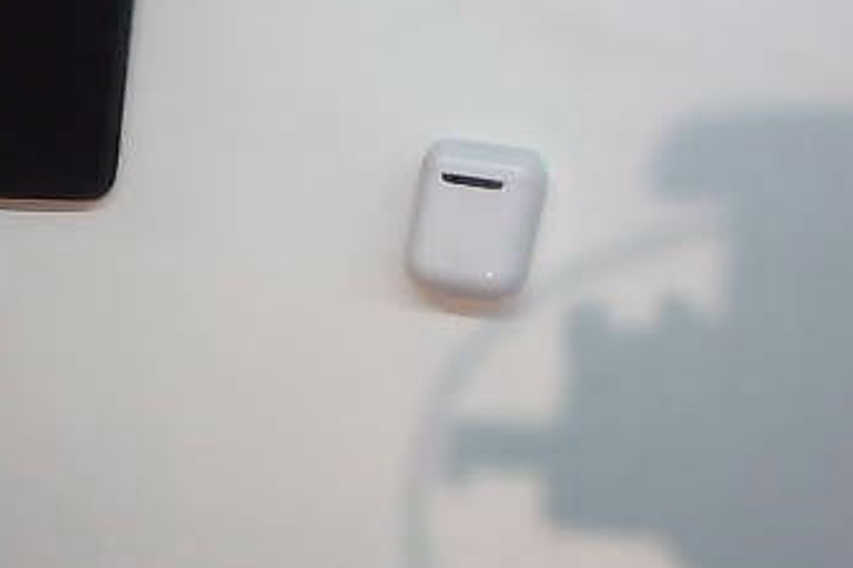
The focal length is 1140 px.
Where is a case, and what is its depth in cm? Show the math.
Position in the image: (475, 215)
Opposite edges: (464, 299), (488, 144)
Size in pixels = √((488 − 464)² + (299 − 144)²) = 157 px
Real size ≈ 5.5 cm
Distance = focal length × real size ÷ size in pixels = 1140 × 5.5 ÷ 157 = 39.9 cm
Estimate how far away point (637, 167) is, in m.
0.404
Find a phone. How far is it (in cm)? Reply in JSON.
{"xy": [49, 8], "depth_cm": 49.1}
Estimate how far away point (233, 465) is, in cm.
44.4
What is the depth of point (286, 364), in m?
0.441
